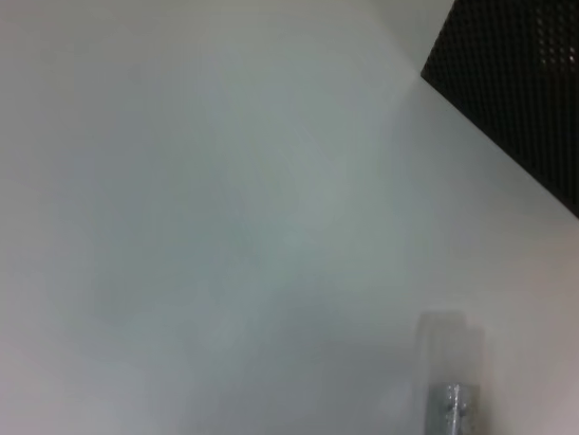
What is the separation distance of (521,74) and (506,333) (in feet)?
0.26

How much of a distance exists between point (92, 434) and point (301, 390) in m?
0.07

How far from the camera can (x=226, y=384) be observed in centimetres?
20.0

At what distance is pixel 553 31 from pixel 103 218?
14.2 centimetres

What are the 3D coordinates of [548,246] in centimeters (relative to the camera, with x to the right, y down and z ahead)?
(8.2, 0.9, 20.6)

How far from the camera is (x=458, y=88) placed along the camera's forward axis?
0.662 ft

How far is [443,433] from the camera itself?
0.638ft

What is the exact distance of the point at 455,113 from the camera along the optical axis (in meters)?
0.21

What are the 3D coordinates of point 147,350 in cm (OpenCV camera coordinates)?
(-4.5, 4.2, 20.2)

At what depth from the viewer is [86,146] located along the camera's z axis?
0.701 feet

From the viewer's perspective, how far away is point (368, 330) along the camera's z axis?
0.663 ft

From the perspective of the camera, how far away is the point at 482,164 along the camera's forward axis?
210 millimetres

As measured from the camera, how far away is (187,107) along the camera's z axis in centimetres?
21.5

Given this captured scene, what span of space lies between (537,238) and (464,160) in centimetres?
3.4
